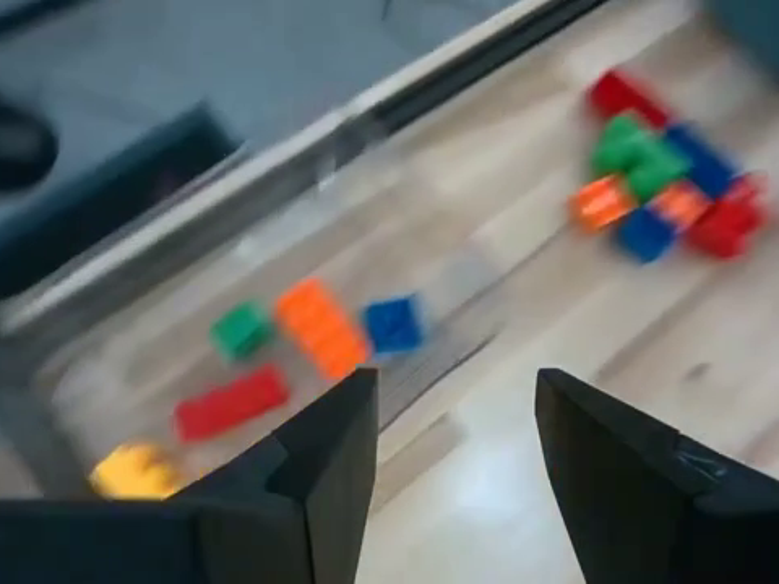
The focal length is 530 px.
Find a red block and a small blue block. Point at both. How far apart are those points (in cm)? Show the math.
Red block: pixel (206, 414), depth ≈ 30.3 cm
Small blue block: pixel (391, 315), depth ≈ 33.6 cm
Difference in the image plane ≈ 12.0 cm
Depth difference = 33.6 - 30.3 = 3.3 cm
Distance = √(difference in the image plane² + depth difference²) = √(12.0² + 3.3²) = 12.4 cm
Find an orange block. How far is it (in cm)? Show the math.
Position in the image: (312, 317)
Edge pixels: (300, 348), (343, 311)
Span in pixels = √((343 - 300)² + (348 - 311)²) = 57 px
Real span ≈ 3.5 cm
Depth = focal length × real span / span in pixels = 530 × 3.5 / 57 = 32.5 cm
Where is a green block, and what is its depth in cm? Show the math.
Position in the image: (242, 331)
Edge pixels: (217, 350), (265, 314)
Span in pixels = √((265 - 217)² + (350 - 314)²) = 60 px
Real span ≈ 3.4 cm
Depth = focal length × real span / span in pixels = 530 × 3.4 / 60 = 30.0 cm
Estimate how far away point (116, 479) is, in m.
0.288
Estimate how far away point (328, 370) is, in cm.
32.5
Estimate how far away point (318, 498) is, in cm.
6.4
